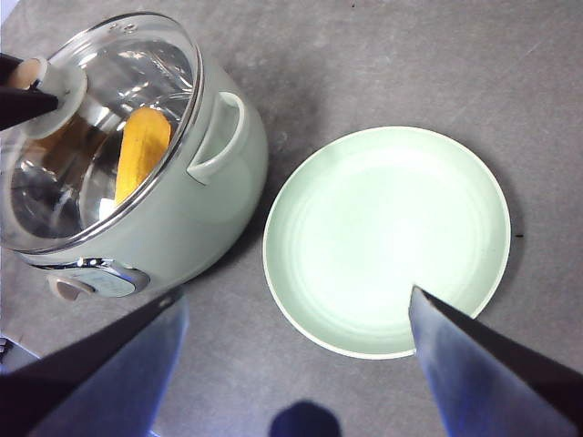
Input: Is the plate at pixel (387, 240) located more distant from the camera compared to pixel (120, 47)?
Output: Nope
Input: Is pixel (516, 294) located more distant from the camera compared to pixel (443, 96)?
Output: Nope
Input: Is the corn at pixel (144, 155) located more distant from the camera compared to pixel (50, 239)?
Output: Yep
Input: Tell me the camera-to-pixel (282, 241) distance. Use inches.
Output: 15.0
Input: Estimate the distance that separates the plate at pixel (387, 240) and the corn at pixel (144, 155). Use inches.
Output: 9.5
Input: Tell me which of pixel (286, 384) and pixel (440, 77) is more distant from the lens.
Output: pixel (440, 77)
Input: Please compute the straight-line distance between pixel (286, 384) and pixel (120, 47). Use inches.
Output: 14.0
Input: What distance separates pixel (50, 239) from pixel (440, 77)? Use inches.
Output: 15.1
